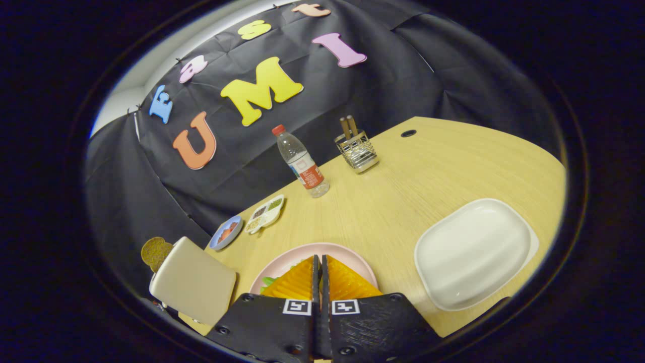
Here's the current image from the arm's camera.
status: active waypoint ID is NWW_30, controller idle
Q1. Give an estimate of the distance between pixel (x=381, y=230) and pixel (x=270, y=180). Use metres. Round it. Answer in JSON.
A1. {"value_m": 0.70}

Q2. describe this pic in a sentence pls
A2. A fisheye view over a gripper with orange fingers shows a light wooden table with dishes and a bottle, in front of a black curtain with colorful letters spelling Fast UMI.

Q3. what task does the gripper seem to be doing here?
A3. Handling items on a pink plate

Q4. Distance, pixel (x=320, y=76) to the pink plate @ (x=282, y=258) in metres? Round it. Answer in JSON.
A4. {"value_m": 0.83}

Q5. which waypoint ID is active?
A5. The active waypoint ID is NWW_30.

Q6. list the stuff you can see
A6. A table with a plastic bottle, a pink plate, a white dish, a small divided dish, a blue plate and a metal holder, plus colorful letters on a black backdrop.

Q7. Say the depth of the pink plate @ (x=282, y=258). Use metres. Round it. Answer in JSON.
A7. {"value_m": 0.25}

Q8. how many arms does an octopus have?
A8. An octopus has eight arms.

